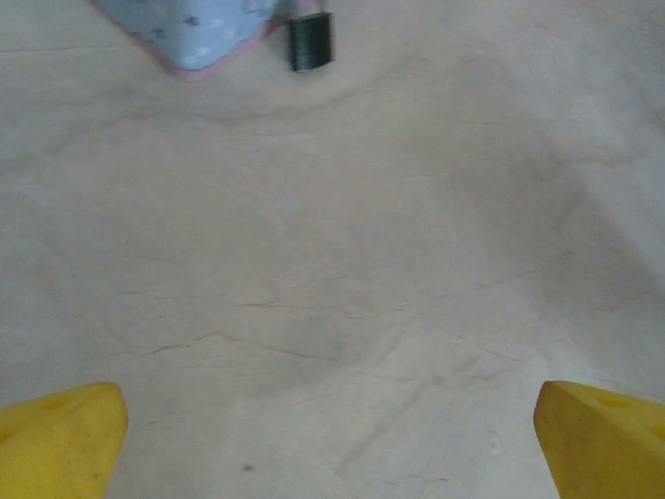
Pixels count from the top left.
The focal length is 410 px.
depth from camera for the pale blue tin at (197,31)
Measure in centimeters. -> The camera is 19.5 centimeters from the pale blue tin at (197,31).
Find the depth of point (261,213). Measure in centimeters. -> About 21.6 centimeters from the camera.
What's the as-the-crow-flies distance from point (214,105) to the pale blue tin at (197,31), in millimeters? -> Looks like 40 millimeters.
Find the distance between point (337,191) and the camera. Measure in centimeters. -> Roughly 24.0 centimeters from the viewpoint.
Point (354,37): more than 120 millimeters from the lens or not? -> yep
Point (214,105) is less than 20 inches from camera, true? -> yep
